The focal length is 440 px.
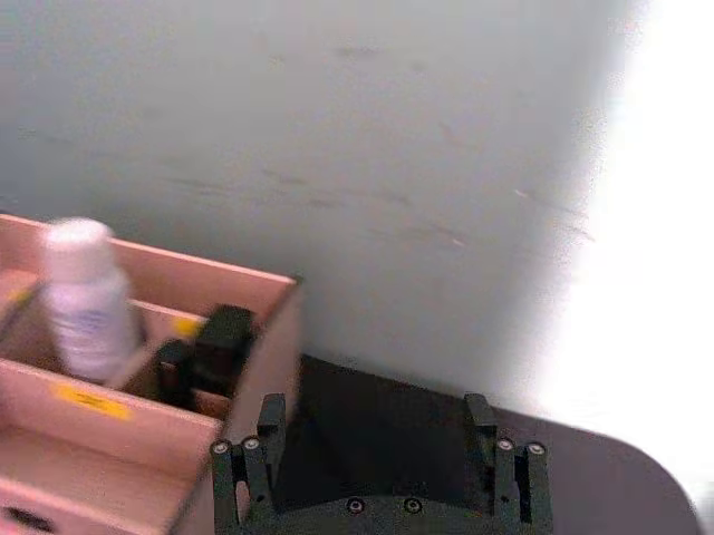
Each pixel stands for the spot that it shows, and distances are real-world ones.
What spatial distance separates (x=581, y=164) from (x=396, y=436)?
26.0 centimetres

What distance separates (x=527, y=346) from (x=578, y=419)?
0.331ft

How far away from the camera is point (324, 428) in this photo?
1.222 feet

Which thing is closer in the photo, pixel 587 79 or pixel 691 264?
pixel 587 79

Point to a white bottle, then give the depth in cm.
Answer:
(88,302), 25.2 cm

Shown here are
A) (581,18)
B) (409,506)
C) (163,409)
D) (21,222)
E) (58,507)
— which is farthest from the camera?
(21,222)

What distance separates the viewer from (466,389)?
1.440 ft

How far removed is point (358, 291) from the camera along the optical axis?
41.5 cm

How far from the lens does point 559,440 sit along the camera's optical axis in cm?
39.1

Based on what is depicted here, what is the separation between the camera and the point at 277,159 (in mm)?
371

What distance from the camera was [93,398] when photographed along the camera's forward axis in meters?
0.26

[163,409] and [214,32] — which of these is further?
[214,32]

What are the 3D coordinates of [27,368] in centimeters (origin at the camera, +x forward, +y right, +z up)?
(26.9, -20.2, -6.2)

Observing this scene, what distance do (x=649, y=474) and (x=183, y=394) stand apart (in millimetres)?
384

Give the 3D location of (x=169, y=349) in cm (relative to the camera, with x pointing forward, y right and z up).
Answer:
(27.1, -11.5, -5.1)

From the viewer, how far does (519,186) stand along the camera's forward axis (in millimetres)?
333

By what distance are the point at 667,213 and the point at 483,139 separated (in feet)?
0.47

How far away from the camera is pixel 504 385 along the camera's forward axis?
1.394 ft
